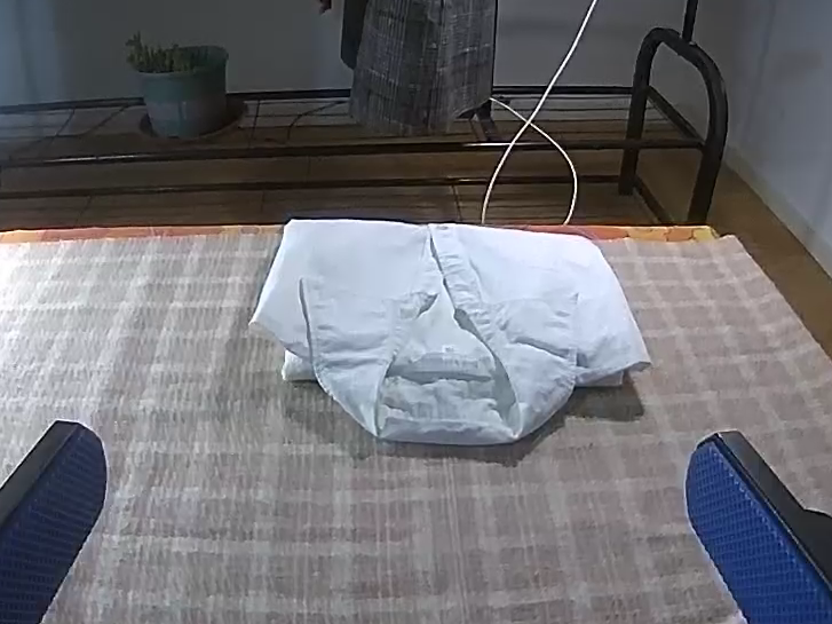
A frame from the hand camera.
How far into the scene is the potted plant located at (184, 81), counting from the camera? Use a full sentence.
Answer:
The z-distance from the camera to the potted plant located at (184, 81) is 105cm.
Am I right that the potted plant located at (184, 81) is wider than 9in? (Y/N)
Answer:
N.
